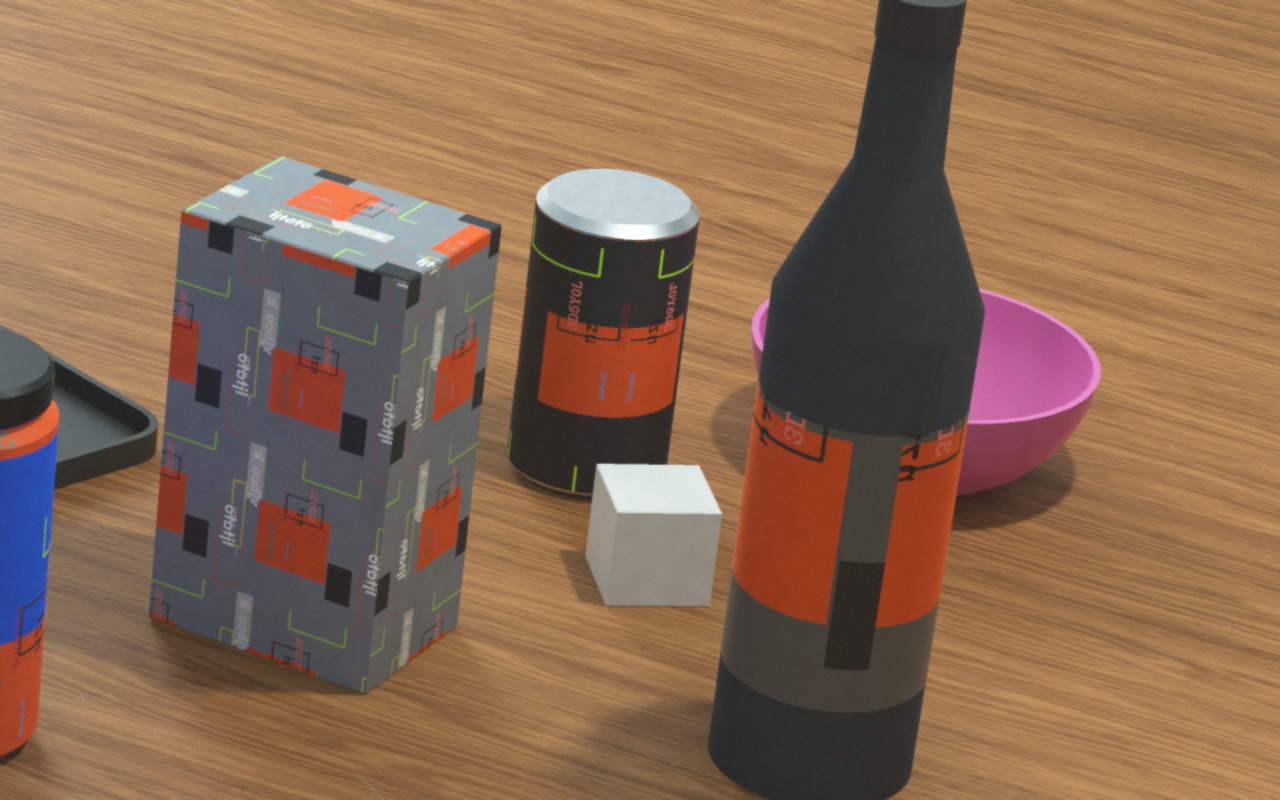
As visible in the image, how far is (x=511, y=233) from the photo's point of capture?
2.133m

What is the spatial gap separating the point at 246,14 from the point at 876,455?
2.659ft

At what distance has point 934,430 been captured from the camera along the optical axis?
1627 mm

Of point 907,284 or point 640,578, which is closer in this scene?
point 907,284

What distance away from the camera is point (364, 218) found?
5.565 ft

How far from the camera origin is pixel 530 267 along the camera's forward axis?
1.871 m

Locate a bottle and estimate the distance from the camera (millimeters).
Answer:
[855, 450], 1622 millimeters

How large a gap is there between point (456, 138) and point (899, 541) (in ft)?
2.107

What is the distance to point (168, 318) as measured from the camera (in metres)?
2.004

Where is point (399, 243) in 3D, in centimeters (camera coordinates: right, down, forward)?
(-8.7, -5.7, 167.9)

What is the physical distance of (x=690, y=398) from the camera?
1991 mm

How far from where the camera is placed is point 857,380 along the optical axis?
63.42 inches

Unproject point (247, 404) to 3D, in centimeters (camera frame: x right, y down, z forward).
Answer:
(-14.4, 0.2, 170.0)

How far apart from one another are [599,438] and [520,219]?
296 mm

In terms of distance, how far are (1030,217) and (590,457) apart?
0.419m

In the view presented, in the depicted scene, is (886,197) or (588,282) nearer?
(886,197)

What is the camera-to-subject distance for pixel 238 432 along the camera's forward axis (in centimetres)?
170.6

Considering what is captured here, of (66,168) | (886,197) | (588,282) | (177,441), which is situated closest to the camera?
(886,197)

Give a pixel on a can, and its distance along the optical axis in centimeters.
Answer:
(601, 327), 185.3 centimeters
